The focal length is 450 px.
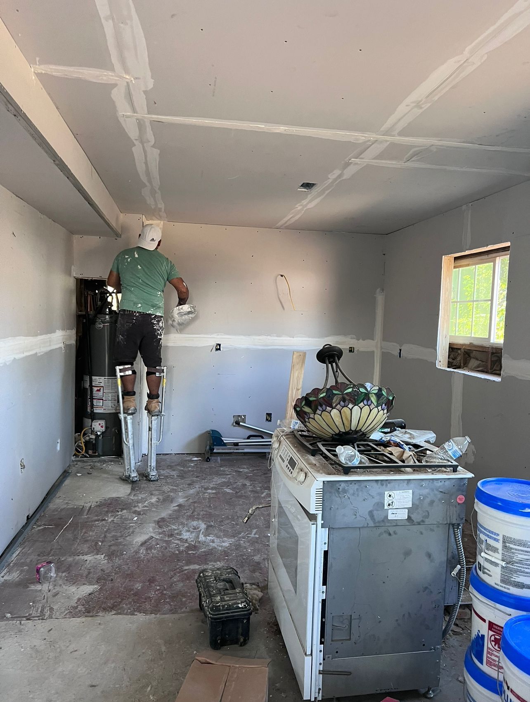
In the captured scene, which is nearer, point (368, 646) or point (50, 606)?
point (368, 646)

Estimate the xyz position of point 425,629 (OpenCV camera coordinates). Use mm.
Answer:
(585, 1015, 1640)

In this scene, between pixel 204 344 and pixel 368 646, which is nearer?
pixel 368 646

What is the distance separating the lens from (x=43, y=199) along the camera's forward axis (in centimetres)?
277

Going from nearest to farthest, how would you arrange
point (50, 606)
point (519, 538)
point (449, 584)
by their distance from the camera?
point (519, 538), point (449, 584), point (50, 606)

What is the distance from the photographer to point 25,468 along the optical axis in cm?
289

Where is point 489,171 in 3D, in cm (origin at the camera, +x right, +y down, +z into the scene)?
(131, -105, 264)

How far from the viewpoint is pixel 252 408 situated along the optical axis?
4.80 meters

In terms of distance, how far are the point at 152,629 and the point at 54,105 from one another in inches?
92.1

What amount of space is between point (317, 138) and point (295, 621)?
2149mm

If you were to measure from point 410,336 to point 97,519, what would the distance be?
10.1 ft

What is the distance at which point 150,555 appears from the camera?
264 cm

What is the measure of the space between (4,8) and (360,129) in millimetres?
1467

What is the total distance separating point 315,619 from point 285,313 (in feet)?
11.6

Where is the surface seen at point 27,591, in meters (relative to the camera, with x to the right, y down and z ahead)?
(-1.19, 1.20, 2.26)

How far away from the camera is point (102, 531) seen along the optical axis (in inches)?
115

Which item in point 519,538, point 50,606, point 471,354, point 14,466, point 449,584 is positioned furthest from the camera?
point 471,354

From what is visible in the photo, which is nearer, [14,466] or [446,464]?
[446,464]

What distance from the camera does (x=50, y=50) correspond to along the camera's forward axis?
156 centimetres

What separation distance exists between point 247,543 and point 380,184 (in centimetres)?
248

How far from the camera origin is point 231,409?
4766 mm

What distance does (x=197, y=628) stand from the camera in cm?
204

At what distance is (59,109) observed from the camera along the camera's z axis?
1.99 meters
